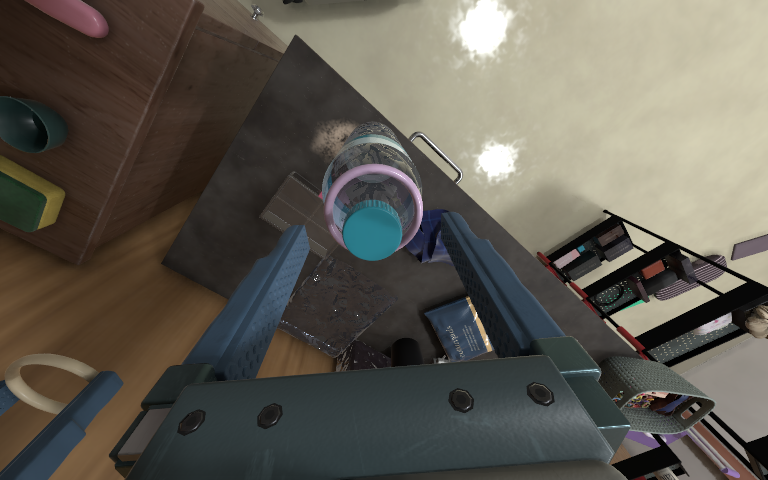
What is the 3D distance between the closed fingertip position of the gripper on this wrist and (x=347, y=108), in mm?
309

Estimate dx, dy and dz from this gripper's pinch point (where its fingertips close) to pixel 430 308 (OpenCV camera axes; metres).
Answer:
(0.105, 0.151, 0.419)

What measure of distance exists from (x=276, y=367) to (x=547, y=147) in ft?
4.035

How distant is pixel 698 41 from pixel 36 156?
1.782m

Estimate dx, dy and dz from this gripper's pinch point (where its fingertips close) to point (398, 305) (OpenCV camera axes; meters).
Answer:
(0.037, 0.143, 0.412)

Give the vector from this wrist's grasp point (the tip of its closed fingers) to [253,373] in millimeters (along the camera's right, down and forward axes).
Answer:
(-37, 50, -77)

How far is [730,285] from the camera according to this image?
1.494m

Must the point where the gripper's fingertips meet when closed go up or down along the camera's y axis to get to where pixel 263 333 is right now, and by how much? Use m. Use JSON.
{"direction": "down", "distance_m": 0.039}

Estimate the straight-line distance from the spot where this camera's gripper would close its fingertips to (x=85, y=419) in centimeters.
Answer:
23.9

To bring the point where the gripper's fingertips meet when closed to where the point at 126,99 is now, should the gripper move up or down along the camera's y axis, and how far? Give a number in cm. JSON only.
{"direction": "up", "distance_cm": 15.9}

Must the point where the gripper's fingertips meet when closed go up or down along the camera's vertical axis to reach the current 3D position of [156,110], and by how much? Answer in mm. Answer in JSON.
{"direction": "up", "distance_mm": 156}

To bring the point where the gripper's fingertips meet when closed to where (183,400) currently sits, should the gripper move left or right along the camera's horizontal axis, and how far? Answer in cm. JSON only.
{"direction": "left", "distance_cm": 3.6}

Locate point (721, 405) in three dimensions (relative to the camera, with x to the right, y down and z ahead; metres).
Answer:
(1.858, 0.911, 1.519)

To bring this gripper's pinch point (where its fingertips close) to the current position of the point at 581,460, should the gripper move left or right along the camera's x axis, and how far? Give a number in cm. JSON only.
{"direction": "right", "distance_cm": 3.8}

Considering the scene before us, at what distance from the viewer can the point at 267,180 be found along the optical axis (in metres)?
0.451

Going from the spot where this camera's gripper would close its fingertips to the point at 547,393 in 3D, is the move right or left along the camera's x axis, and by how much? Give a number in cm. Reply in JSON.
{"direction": "right", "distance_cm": 3.7}

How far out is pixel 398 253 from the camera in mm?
523

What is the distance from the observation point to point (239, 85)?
0.528 metres

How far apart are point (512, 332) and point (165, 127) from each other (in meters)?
0.524

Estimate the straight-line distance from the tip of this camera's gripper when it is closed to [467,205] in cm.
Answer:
35.5
